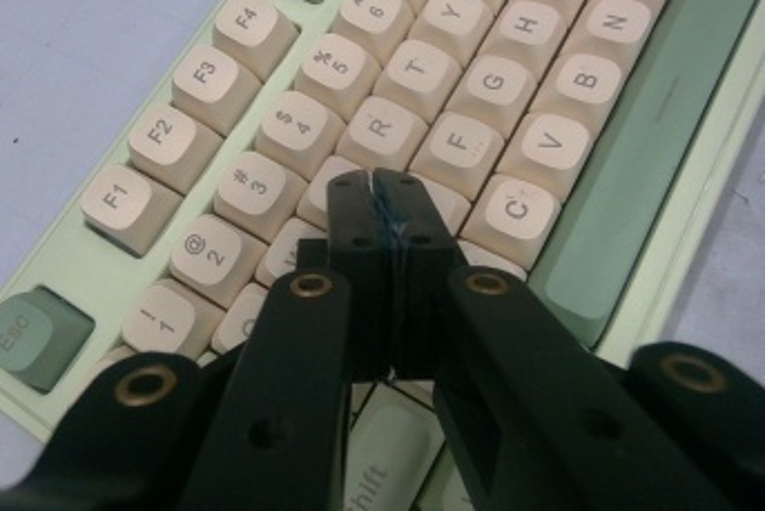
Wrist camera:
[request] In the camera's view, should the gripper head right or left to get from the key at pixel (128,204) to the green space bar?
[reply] Right.
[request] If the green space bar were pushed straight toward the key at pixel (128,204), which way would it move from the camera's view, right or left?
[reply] Left.
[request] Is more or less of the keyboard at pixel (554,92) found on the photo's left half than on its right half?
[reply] Less.
